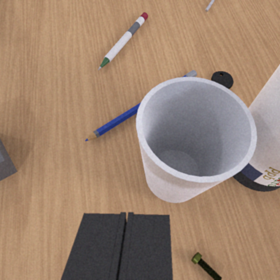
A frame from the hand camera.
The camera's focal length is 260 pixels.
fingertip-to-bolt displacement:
Right by 4.4 cm, down by 8.2 cm, forward by 4.2 cm.
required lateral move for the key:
Right.
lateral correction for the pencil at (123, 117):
Left.
